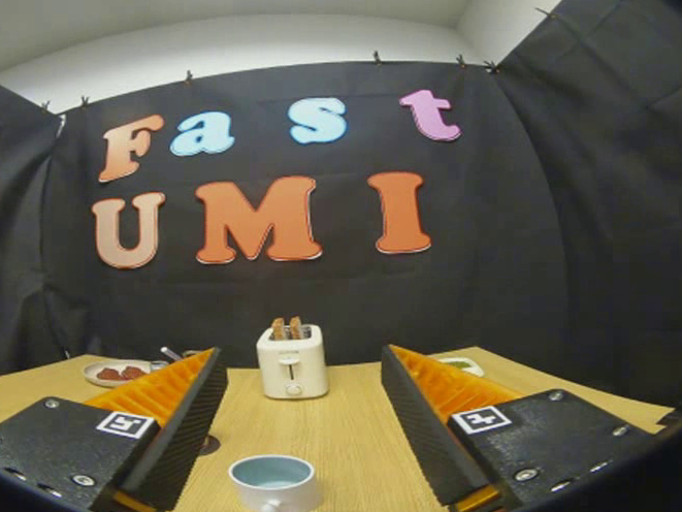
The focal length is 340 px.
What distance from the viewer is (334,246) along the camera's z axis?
94.3 cm

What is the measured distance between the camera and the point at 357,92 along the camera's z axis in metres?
0.946

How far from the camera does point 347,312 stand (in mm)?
938

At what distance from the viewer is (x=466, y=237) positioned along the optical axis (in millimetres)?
922

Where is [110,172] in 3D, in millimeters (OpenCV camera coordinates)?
(-848, -349, 1012)

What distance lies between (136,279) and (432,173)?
1025 millimetres

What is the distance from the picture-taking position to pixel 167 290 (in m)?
0.981

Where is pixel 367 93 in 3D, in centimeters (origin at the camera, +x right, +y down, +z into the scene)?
(10.1, -57.6, 94.4)

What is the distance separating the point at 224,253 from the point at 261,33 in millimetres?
1008

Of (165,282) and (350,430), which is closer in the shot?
(350,430)

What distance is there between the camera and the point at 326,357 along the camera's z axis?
36.97 inches

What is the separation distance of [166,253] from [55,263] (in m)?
0.600

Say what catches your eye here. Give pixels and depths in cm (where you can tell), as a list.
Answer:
- white cup (274, 484)
- white toaster (292, 361): 60.8 cm
- wooden table (333, 438): 46.7 cm

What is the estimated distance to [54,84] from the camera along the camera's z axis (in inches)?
41.96

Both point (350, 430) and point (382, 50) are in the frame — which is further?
point (382, 50)

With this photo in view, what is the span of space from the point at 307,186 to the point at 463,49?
979 mm

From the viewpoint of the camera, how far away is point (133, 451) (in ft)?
0.189

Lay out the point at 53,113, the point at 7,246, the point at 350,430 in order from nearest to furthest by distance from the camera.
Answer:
the point at 350,430 → the point at 7,246 → the point at 53,113
